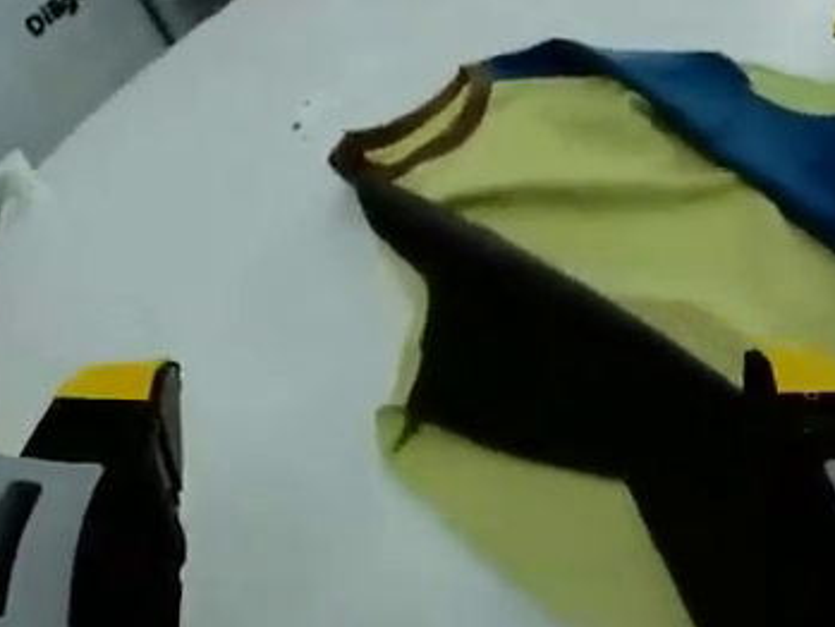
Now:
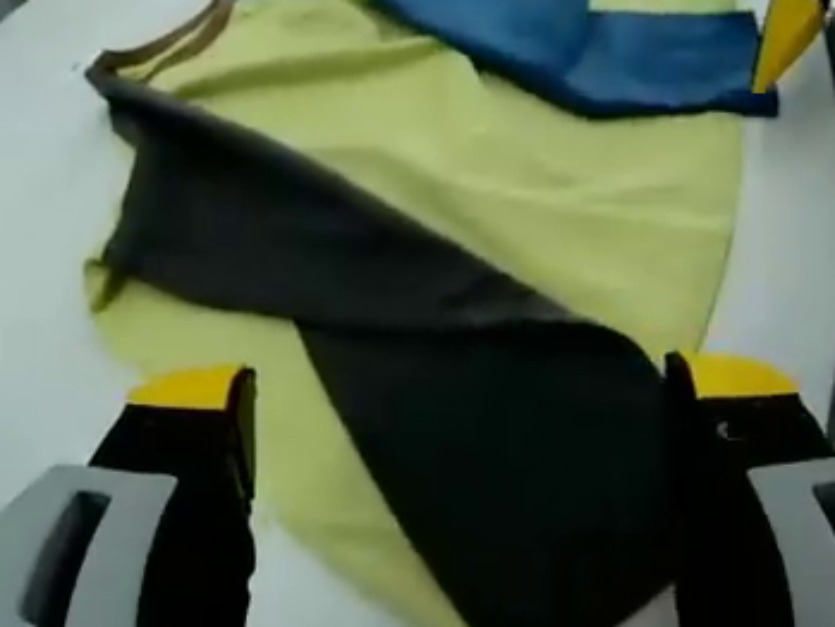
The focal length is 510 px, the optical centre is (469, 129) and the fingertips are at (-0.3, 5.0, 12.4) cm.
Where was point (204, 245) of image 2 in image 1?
[519, 401]
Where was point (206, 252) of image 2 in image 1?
[522, 408]
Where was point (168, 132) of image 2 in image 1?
[457, 262]
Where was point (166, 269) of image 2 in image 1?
[474, 420]
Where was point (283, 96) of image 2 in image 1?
[575, 225]
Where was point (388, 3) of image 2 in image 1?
[685, 126]
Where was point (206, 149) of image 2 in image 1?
[512, 294]
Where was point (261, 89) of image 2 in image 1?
[547, 211]
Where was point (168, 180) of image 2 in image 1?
[468, 324]
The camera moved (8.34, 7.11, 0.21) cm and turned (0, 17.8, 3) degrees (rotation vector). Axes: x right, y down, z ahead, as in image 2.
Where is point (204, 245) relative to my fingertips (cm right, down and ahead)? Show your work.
Match in image 1: (519, 401)
Lens distortion: too large to triangulate
Depth: about 20.2 cm
Right of the camera: about -11.9 cm
Down from the camera: about 5.2 cm
From the fingertips = (right, down, depth) - fingertips = (-11.9, 5.2, 20.2) - (-0.3, 5.0, 12.4) = (-11.6, 0.2, 7.8) cm
Would closing now pinch that exact spot? no
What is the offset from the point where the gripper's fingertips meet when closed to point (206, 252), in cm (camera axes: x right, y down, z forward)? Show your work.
Match in image 1: (522, 408)
Lens distortion: too large to triangulate
Depth: about 19.9 cm
Right of the camera: about -11.6 cm
Down from the camera: about 5.4 cm
From the fingertips = (right, down, depth) - fingertips = (-11.6, 5.4, 19.9) - (-0.3, 5.0, 12.4) = (-11.3, 0.4, 7.5) cm
Would closing now pinch that exact spot? no
